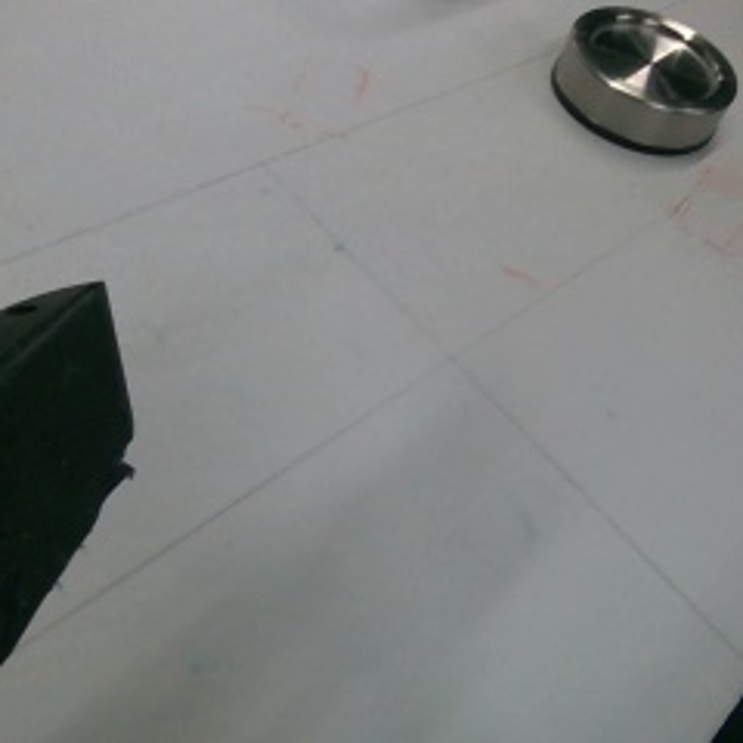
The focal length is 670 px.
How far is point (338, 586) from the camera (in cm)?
14.9
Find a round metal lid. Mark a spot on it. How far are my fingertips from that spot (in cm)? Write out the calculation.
Where the fingertips would meet: at (451, 342), depth ≈ 10.8 cm
Round metal lid: at (645, 75), depth ≈ 26.1 cm
Ahead = object depth - fingertip depth = 26.1 - 10.8 = 15.3 cm
Right of the fingertips ≈ 8.3 cm
Down from the fingertips ≈ -11.1 cm
Straight-line distance = √(ahead² + right² + down²) = √(15.3² + 8.3² + (-11.1)²) = 20.6 cm
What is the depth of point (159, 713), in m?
0.13
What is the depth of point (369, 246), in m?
0.21
